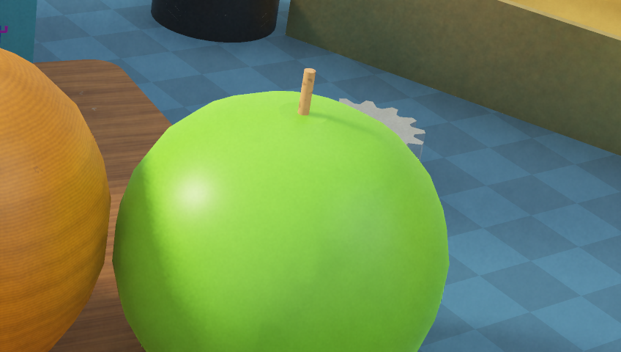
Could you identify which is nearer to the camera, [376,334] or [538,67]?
[376,334]

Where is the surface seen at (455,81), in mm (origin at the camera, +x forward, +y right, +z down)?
(530, 51, -33)

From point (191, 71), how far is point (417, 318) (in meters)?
0.215

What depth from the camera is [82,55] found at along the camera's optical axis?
20.30 inches

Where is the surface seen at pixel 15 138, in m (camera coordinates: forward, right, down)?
(0.301, -0.059, -0.007)

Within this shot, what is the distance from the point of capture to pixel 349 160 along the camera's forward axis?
317mm

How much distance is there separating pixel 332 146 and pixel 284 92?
0.092 feet

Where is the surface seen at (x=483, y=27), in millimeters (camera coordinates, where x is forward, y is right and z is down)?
(517, 60, -51)

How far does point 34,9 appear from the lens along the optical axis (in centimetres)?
41.6

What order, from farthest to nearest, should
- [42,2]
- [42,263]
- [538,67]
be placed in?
[42,2], [538,67], [42,263]

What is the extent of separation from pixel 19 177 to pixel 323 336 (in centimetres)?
7.0

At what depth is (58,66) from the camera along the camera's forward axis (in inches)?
19.76

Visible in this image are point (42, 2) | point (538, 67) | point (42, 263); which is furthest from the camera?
point (42, 2)

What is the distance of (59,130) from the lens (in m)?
0.313

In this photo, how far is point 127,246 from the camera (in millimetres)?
324

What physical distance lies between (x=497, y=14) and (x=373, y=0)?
0.048m

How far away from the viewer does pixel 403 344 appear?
324 millimetres

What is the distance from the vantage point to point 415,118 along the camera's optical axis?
0.510m

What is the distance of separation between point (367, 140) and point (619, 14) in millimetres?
331

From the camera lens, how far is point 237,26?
543mm

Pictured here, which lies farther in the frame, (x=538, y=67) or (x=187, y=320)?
(x=538, y=67)

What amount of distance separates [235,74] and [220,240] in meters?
0.219

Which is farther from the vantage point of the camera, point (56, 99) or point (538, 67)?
point (538, 67)
